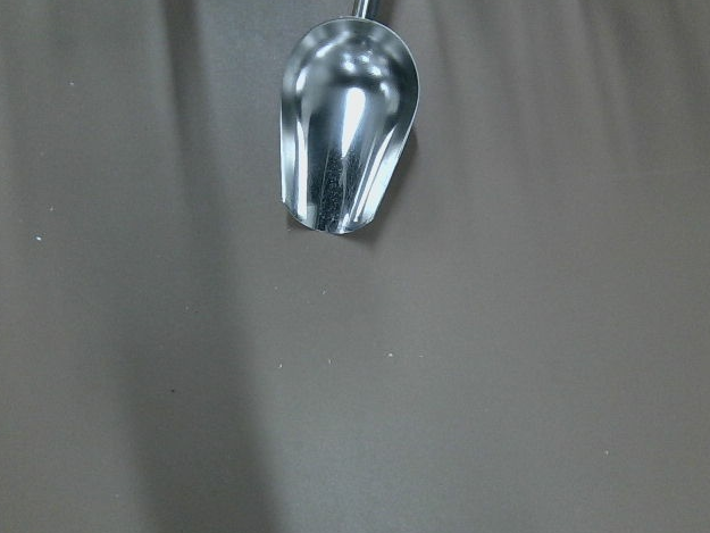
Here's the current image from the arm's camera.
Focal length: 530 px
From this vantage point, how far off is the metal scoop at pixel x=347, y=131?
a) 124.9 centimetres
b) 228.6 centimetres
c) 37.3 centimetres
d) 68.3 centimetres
c) 37.3 centimetres
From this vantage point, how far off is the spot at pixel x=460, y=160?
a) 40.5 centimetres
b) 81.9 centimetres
a) 40.5 centimetres
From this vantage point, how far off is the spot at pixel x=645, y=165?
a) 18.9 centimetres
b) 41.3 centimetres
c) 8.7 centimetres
b) 41.3 centimetres
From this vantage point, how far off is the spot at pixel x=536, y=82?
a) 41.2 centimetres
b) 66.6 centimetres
a) 41.2 centimetres
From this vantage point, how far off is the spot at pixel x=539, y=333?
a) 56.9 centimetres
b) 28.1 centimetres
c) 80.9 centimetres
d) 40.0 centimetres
d) 40.0 centimetres
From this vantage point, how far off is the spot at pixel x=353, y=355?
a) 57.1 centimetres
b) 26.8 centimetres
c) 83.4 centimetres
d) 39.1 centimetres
d) 39.1 centimetres
